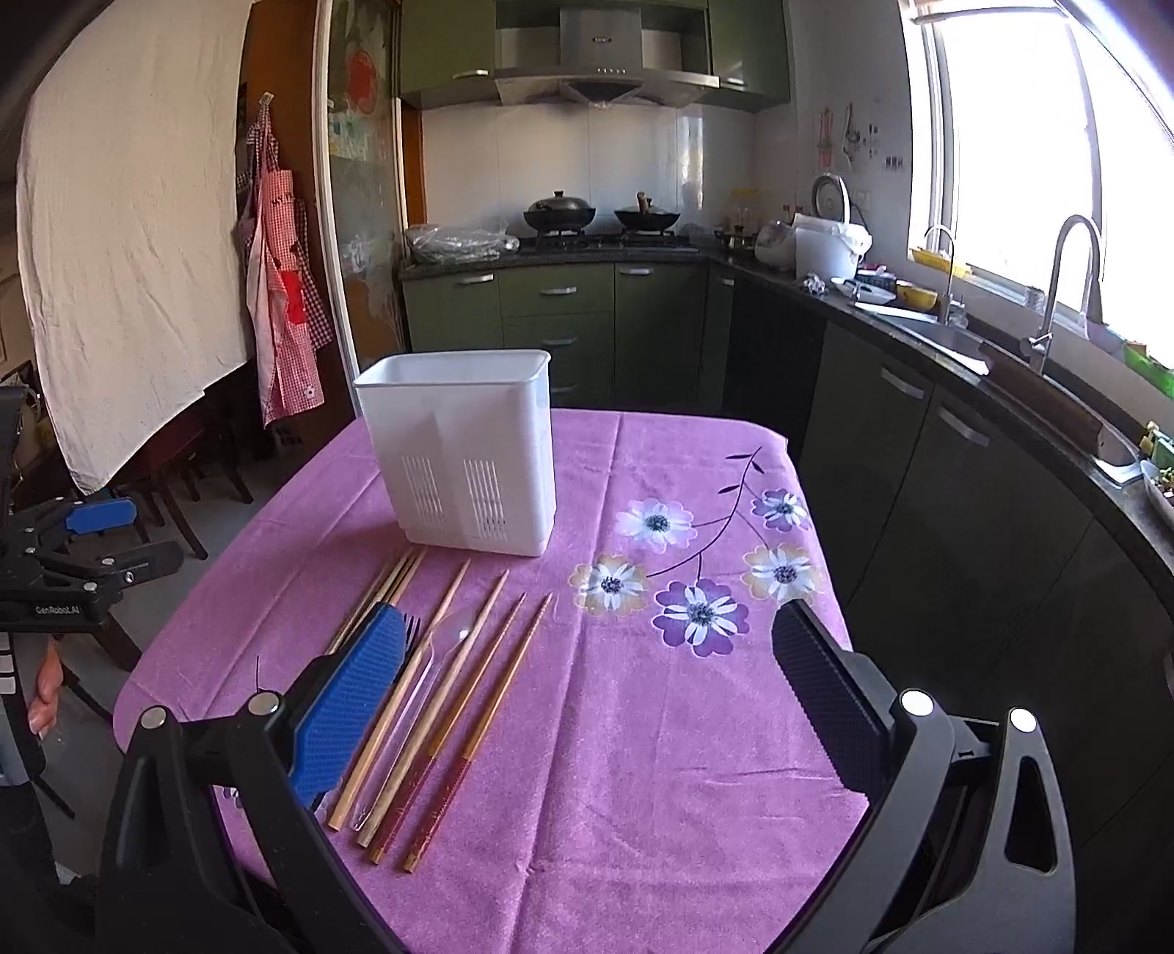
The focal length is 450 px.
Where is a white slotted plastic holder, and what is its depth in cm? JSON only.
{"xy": [458, 425], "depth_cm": 30.2}
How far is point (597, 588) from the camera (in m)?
0.34
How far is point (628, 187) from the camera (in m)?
1.92
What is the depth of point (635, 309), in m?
1.78
